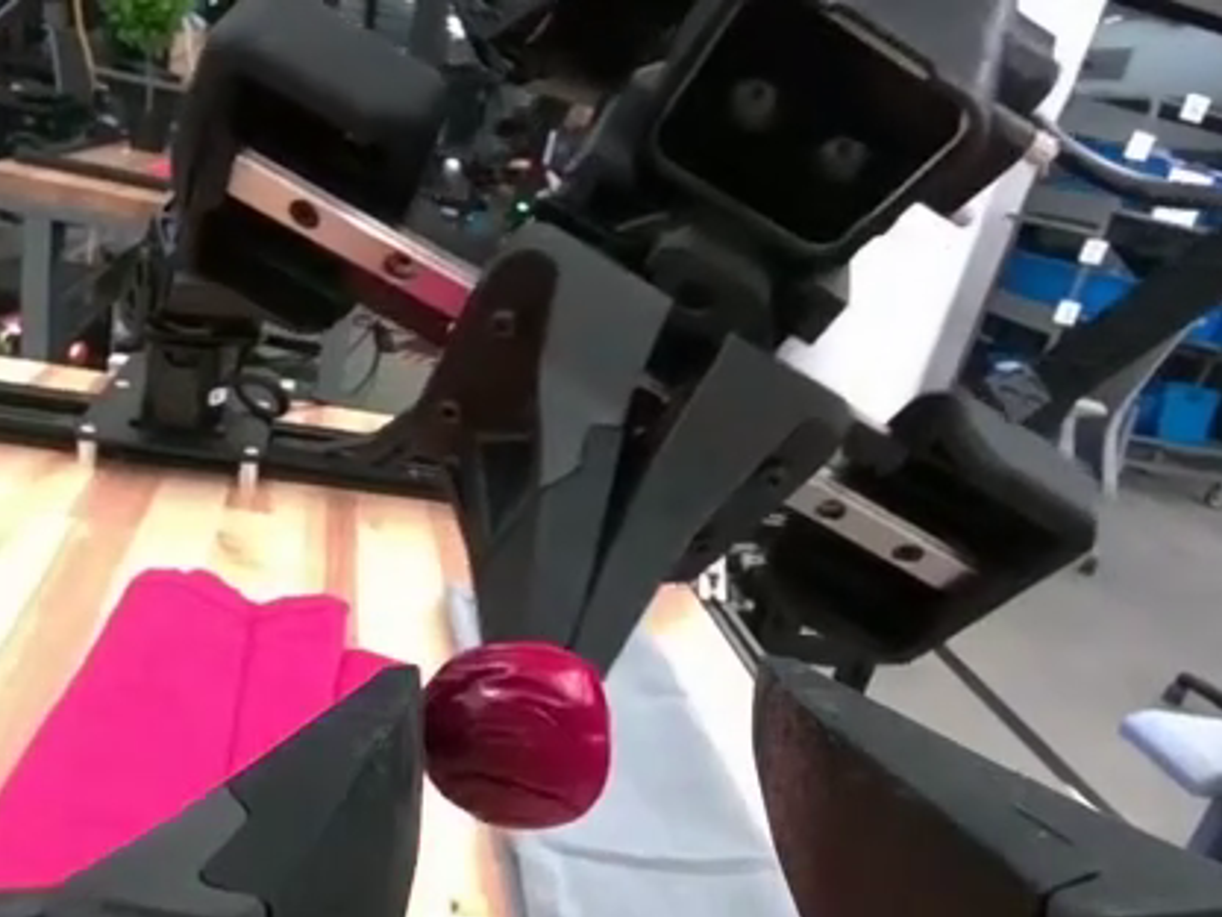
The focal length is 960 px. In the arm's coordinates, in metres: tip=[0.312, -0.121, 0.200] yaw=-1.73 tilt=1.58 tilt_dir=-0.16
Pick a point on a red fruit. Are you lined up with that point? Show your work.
Red fruit: at (512, 733)
Where the gripper would land, going straight down: (582, 713)
Error right in the picture ≈ -0.008 m
Error up in the picture ≈ 0.000 m
Picture right, in the arm's axes = (cos(yaw), sin(yaw)) = (cos(-1.73), sin(-1.73)) = (-0.159, -0.987)
Picture up, in the arm's axes = (-sin(yaw), cos(yaw)) = (0.987, -0.159)
Move = error right * picture right + error up * picture up = -0.008 * (-0.159, -0.987) + 0.000 * (0.987, -0.159) = (0.001, 0.008) m
Target = tip + move = (0.312, -0.121) + (0.001, 0.008) = (0.313, -0.113) m
Length of the move = sqrt(0.001^2 + 0.008^2) = 0.008 m
Lined up (within 0.02 m)? 0.008 < 0.02, so yes
